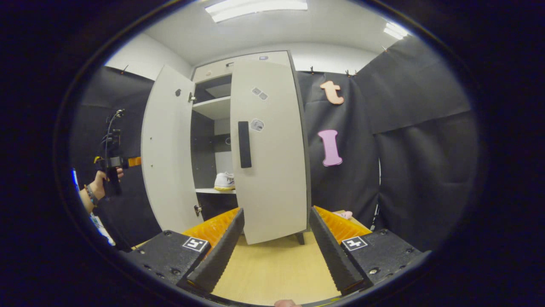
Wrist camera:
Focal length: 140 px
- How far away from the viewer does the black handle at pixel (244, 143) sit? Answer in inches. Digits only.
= 15.9
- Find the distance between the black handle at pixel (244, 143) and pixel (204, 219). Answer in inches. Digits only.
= 18.7
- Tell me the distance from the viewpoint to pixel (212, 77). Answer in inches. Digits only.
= 21.1
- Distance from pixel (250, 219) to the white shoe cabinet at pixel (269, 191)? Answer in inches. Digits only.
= 5.0
